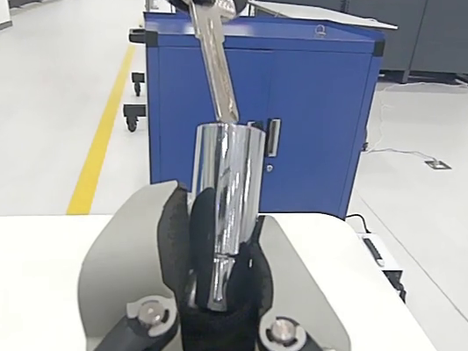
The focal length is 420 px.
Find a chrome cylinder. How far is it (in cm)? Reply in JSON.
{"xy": [228, 151], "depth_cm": 11.4}
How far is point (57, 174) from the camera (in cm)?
214.2
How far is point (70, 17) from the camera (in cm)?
605.2
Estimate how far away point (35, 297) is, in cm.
47.7
